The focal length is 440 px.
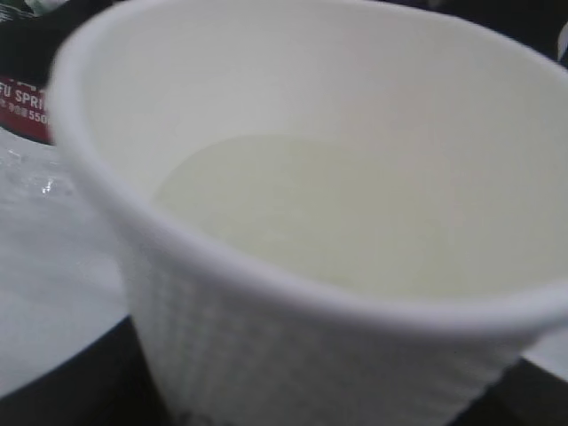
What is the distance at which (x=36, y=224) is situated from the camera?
27.8 centimetres

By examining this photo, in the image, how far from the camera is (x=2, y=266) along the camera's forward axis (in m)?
0.25

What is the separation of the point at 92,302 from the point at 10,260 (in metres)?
0.06

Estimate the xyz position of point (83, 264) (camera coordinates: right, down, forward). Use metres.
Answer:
(-0.119, 0.039, 0.262)

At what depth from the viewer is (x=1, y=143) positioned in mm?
321

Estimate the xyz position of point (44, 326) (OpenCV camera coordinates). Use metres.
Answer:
(-0.121, 0.064, 0.222)

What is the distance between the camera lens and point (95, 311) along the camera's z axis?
23.6cm

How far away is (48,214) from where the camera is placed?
0.29m

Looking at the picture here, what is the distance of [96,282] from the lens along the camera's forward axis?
0.827 ft

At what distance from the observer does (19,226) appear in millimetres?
274

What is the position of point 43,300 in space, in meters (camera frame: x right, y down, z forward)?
(-0.128, 0.054, 0.235)

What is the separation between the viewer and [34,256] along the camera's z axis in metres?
0.26

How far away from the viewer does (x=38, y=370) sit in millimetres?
203
